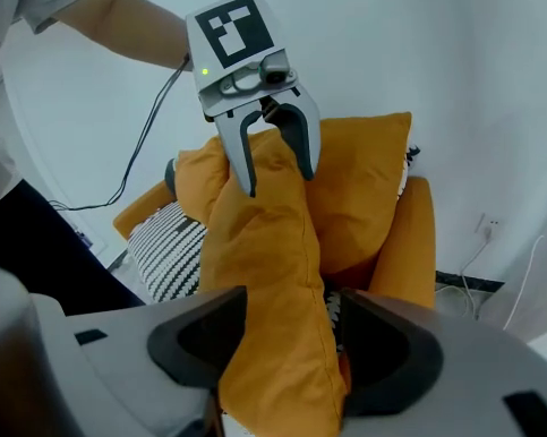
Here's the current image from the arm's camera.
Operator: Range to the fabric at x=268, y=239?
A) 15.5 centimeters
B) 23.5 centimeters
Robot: B
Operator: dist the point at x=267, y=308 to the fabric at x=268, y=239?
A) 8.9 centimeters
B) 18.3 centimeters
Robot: A
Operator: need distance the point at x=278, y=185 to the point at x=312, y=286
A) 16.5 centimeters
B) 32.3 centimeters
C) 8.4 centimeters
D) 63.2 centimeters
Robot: A
